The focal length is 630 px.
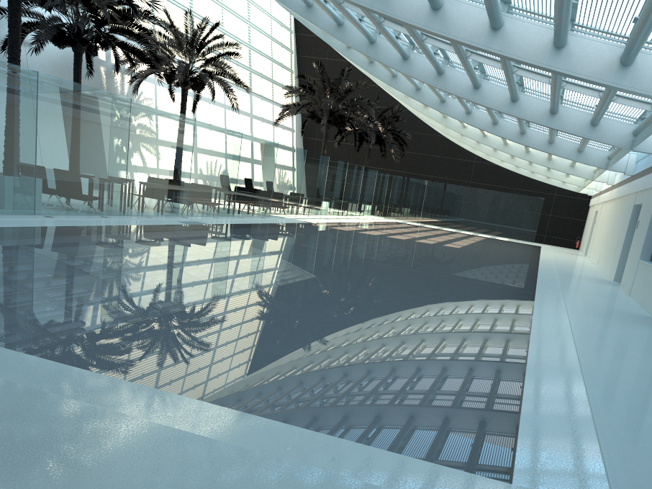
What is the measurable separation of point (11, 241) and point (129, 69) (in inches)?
619

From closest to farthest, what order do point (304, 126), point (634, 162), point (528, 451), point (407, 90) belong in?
point (528, 451), point (634, 162), point (407, 90), point (304, 126)

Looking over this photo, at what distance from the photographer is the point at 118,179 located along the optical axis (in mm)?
15176

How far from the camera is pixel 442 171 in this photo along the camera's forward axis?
40.9 m

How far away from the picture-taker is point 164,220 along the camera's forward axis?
16333 millimetres

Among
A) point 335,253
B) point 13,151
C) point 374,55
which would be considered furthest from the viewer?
point 374,55

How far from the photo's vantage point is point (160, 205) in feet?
55.4

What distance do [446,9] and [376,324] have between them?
5.29 m

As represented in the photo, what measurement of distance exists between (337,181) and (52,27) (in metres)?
14.7

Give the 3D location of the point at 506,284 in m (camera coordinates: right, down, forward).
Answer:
(4.01, 0.87, 13.93)

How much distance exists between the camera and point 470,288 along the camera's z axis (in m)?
12.2

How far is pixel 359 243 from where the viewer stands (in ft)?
61.1

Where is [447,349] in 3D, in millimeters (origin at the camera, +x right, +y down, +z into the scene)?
(1307, 1119, 6648)

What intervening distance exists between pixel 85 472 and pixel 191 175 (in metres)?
15.8

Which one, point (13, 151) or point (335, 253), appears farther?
point (335, 253)

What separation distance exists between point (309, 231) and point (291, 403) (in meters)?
16.1

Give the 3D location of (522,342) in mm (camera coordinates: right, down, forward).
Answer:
(2435, 1199, 7650)

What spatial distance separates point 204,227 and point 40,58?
990 cm

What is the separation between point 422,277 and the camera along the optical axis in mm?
12741

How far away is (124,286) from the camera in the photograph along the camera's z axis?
292 inches

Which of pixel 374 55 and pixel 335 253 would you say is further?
pixel 374 55

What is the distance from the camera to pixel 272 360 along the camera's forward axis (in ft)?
17.3

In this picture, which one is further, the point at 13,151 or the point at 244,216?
the point at 244,216
